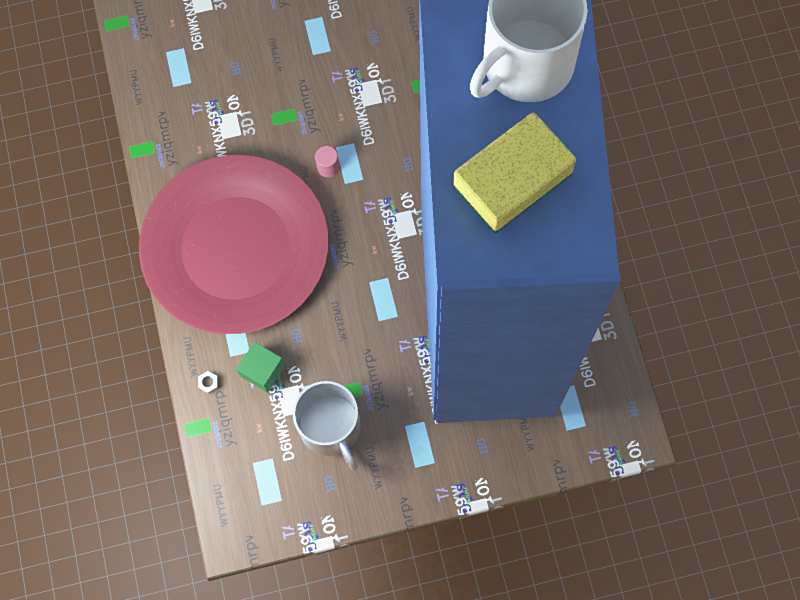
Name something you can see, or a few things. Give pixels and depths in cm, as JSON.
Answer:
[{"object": "plate", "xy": [233, 244], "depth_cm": 184.1}, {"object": "mug", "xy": [328, 420], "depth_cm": 176.6}]

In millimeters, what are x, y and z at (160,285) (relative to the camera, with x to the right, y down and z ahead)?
(-334, -20, 1810)

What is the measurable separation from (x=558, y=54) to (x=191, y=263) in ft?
2.728

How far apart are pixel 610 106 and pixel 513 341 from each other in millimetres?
1292

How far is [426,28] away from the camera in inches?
49.36

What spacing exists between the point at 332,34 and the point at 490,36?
0.810m

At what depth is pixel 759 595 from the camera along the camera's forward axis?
2.277 meters

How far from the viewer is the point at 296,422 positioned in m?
1.691

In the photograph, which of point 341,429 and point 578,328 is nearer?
point 578,328

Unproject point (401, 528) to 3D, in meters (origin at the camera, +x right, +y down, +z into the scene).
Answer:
(0.002, 0.304, 1.727)

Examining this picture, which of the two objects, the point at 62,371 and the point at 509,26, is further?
the point at 62,371

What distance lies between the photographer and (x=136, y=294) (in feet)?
8.064

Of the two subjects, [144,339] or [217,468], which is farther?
[144,339]

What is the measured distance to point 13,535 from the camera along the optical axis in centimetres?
233.2

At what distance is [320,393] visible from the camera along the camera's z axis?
1.753 metres

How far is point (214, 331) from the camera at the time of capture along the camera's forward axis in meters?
1.784

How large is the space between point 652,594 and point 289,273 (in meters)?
0.935

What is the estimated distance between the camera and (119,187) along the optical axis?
99.26 inches
